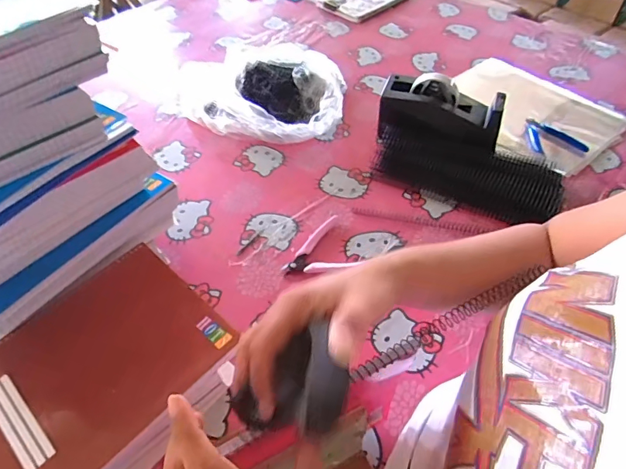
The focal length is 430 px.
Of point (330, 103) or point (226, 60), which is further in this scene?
point (226, 60)

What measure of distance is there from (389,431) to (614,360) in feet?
1.000

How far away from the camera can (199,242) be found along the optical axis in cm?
65.7

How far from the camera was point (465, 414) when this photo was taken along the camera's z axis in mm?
283

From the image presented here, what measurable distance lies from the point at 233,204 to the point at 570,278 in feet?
1.724

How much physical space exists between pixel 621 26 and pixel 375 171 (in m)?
1.751

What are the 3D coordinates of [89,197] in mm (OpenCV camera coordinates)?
(-245, -41, 478)

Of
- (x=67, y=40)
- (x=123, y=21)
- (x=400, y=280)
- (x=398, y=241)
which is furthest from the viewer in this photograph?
(x=123, y=21)

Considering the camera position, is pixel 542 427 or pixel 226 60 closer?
pixel 542 427

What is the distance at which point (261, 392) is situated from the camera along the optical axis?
0.868 feet

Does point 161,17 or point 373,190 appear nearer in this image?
point 373,190

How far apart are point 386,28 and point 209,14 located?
1.530 ft

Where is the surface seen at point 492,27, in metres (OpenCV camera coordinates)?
(0.429, -0.496, 1.039)

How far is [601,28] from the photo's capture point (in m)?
1.883

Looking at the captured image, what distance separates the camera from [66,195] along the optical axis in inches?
17.97

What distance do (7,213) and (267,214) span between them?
0.346 metres

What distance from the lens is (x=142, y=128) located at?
2.745 feet

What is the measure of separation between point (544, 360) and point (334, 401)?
0.429 ft

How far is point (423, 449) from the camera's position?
0.352 metres

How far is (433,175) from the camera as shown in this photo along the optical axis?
69.0 cm

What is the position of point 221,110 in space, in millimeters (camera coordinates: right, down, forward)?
(-172, -233, 817)

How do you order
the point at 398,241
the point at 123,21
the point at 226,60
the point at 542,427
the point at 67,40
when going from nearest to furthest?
the point at 542,427 → the point at 67,40 → the point at 398,241 → the point at 226,60 → the point at 123,21

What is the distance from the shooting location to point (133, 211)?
54.3 cm
